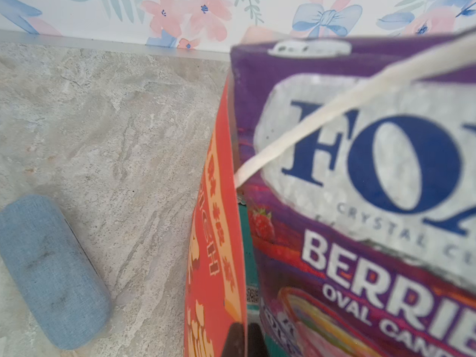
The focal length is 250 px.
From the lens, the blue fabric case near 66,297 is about 0.247m away.
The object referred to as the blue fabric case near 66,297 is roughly 0.157m long.
